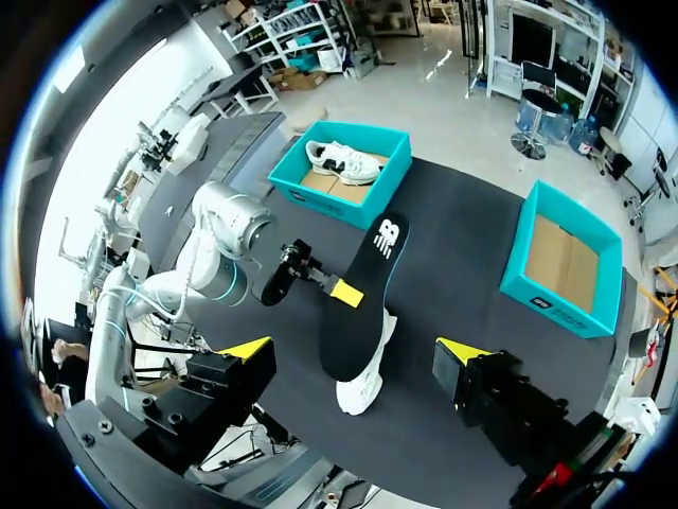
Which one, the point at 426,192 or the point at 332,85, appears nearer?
the point at 426,192

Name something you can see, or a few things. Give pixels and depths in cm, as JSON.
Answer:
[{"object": "insole", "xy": [367, 286], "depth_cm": 30.1}]

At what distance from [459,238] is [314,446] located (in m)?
0.742

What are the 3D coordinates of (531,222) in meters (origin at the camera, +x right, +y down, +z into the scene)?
(0.417, -0.092, 0.403)

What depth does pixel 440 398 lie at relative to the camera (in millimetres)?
453

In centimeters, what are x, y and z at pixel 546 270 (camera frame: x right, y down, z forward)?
(54.2, 2.8, 46.3)

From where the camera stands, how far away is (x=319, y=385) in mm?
543

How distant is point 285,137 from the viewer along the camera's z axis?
124.0 centimetres

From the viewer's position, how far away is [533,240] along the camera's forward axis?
49.9 centimetres

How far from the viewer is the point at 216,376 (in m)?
0.062

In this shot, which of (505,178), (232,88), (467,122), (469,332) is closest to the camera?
(469,332)

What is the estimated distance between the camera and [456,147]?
1.612 meters

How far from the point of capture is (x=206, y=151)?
4.149 feet

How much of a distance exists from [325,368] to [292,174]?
67.8 cm

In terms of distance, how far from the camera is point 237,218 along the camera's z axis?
0.316 metres

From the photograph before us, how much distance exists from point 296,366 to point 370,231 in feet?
1.547

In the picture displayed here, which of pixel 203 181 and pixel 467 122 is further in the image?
pixel 467 122

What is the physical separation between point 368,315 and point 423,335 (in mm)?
298
